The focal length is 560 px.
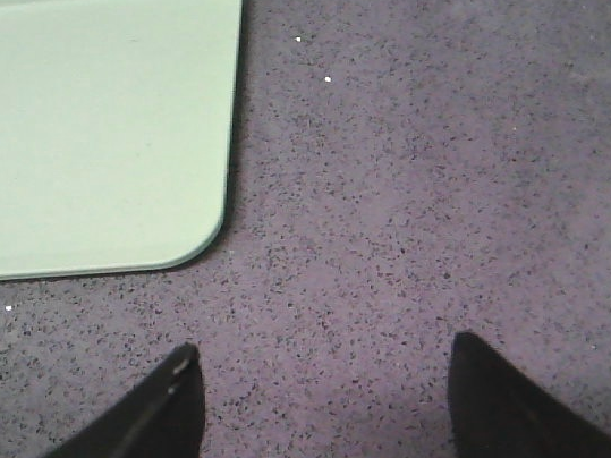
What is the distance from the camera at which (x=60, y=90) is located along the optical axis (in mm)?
398

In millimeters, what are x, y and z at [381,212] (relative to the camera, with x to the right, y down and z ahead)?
(43, -9, 314)

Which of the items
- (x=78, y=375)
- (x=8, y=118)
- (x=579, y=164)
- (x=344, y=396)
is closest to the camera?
(x=344, y=396)

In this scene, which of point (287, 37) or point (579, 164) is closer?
point (579, 164)

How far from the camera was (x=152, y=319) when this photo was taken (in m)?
0.30

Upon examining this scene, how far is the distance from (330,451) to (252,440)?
1.43 inches

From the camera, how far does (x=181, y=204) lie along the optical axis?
0.33 metres

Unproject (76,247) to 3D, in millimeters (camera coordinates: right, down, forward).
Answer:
(-130, 11, 324)

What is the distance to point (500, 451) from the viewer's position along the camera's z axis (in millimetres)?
86

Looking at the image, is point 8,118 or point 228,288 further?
point 8,118

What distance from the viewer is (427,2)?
1.330ft

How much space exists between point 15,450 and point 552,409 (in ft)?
0.87

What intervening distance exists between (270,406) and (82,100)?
0.831ft

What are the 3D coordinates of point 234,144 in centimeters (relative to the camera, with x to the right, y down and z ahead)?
(-4.5, -5.3, 35.5)

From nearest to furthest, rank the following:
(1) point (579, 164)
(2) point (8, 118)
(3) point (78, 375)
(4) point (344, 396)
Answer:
(4) point (344, 396) → (3) point (78, 375) → (1) point (579, 164) → (2) point (8, 118)

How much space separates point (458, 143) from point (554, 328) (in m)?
0.12

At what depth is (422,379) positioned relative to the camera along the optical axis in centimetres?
26.1

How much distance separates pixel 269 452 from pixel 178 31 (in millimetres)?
308

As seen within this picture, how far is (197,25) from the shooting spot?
0.42 m

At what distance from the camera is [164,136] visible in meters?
0.36

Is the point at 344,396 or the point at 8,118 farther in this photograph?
the point at 8,118

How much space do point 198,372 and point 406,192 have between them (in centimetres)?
23.2

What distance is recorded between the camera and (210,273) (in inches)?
12.07
